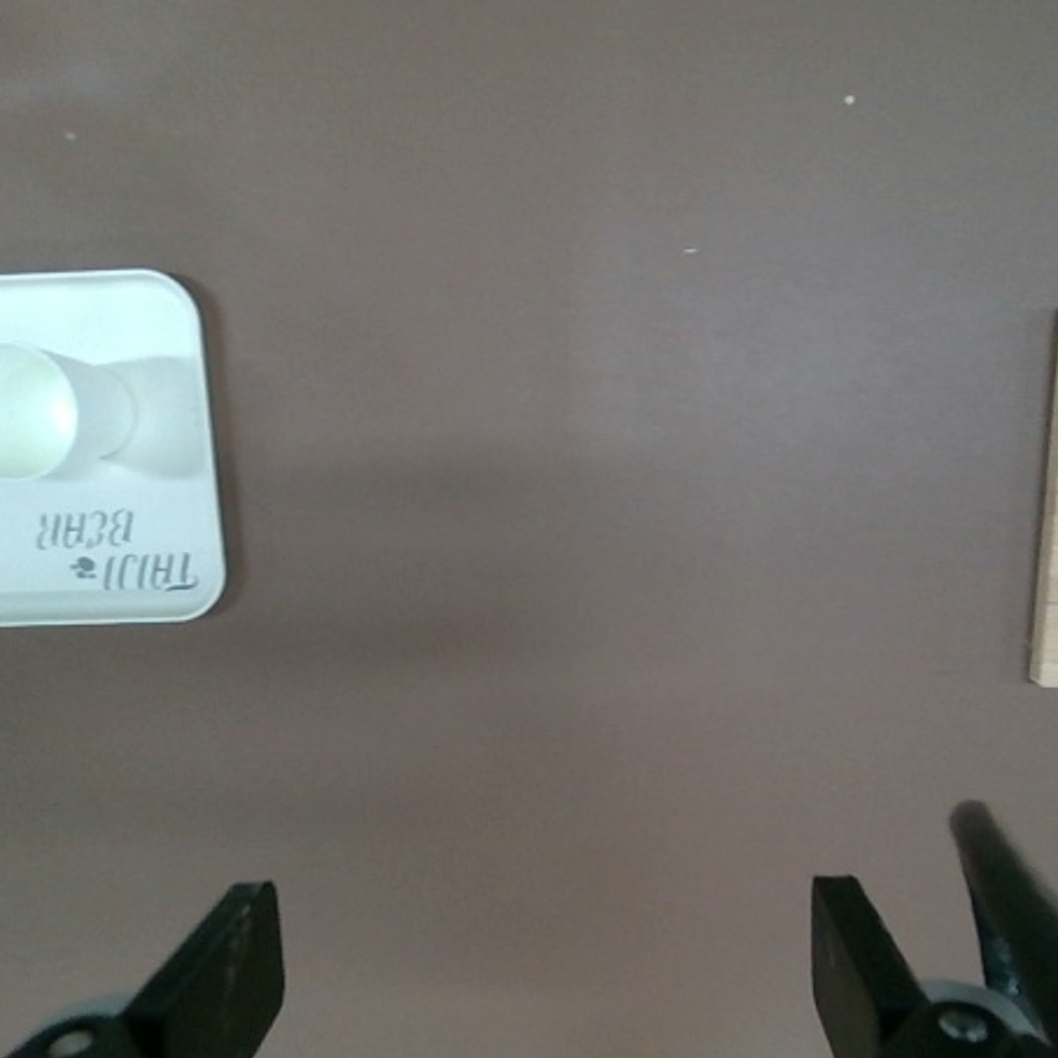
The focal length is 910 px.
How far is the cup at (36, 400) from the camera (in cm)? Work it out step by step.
True span ~ 7.6 cm
Endpoints: (36, 348), (36, 476)
Apparent span = 476 - 348 = 128 px
Distance from the camera = focal length * true span / apparent span = 910 * 7.6 / 128 = 54.0 cm
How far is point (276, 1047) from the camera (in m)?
0.642
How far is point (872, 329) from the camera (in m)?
0.552
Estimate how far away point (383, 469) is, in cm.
57.3
